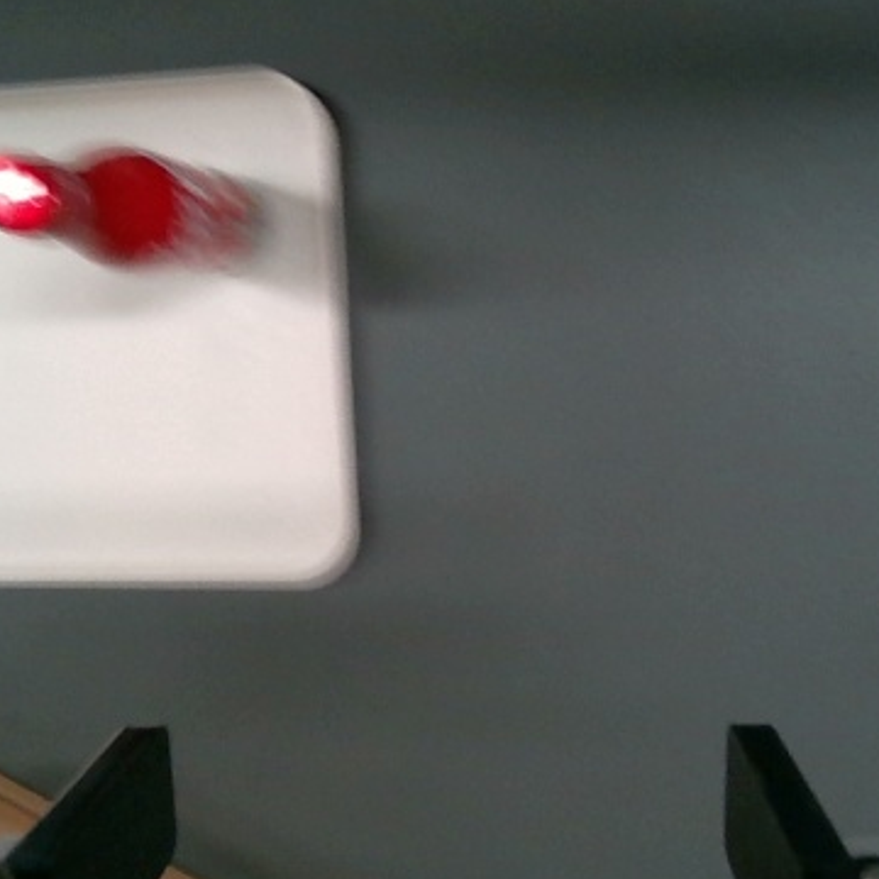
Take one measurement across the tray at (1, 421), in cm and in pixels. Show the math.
Real size ≈ 27.7 cm
Edge pixels: (31, 86), (31, 584)
Size in the image = 584 - 86 = 498 px
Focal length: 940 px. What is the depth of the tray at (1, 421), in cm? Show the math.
Depth = focal length · real size / size in the image = 940 · 27.7 / 498 = 52.3 cm
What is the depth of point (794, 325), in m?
0.482
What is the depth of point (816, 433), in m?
0.488
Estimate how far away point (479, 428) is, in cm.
50.4
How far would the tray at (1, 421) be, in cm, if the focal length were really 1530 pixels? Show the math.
Depth = focal length · real size / size in the image = 1530 · 27.7 / 498 = 85.1 cm
